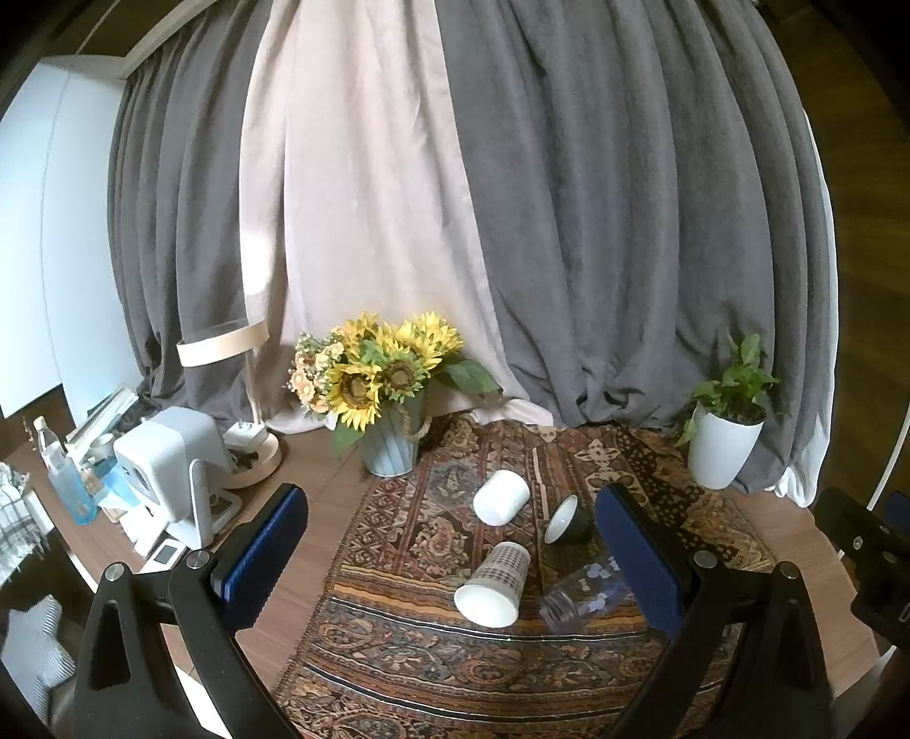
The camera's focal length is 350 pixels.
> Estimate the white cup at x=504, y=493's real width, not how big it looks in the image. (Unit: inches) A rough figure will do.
It's about 3in across.
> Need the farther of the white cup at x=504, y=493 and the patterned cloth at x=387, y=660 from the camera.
I'd go with the white cup.
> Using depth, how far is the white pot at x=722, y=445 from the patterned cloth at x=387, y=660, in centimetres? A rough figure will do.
Close to 58cm.
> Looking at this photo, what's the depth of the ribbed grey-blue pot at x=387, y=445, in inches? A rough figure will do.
The ribbed grey-blue pot at x=387, y=445 sits about 22in away.
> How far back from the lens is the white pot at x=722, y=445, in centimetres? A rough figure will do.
45cm from the camera.
